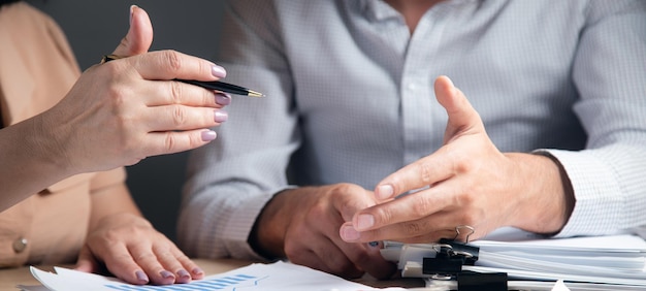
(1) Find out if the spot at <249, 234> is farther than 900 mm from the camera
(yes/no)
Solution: Yes.
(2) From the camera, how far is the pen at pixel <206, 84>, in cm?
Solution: The pen at pixel <206, 84> sits about 98.6 cm away.
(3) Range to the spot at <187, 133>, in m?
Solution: I'd estimate 0.982 m.
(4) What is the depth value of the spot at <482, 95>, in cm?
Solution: Somewhere near 131.9 cm.
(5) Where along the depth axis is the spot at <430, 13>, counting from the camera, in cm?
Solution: Roughly 132.3 cm.
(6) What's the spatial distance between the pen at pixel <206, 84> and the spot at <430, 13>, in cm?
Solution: That's roughly 40.7 cm.
